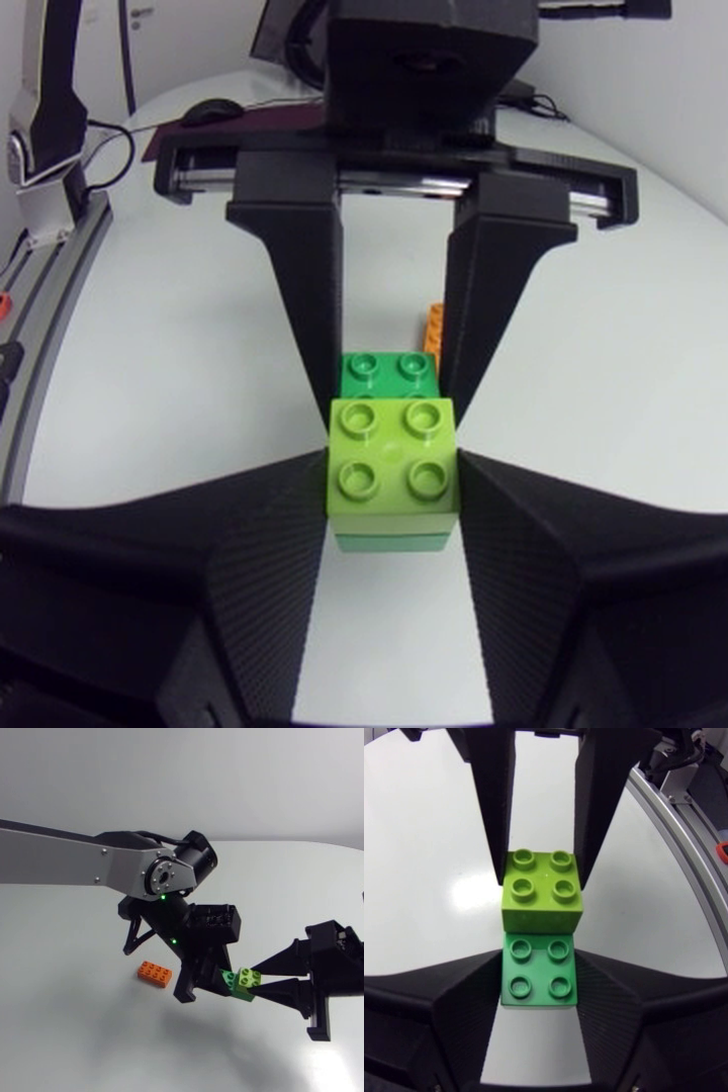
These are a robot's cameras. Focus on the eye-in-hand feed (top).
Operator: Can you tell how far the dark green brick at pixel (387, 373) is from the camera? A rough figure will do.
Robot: 14 cm or so.
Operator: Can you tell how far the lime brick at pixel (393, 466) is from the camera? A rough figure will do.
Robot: 12 cm or so.
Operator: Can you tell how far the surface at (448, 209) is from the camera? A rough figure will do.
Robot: 49 cm or so.
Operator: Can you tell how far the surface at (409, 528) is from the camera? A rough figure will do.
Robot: 12 cm or so.
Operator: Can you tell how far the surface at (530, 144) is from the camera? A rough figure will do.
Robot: 70 cm or so.
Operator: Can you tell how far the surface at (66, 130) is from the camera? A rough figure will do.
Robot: 34 cm or so.
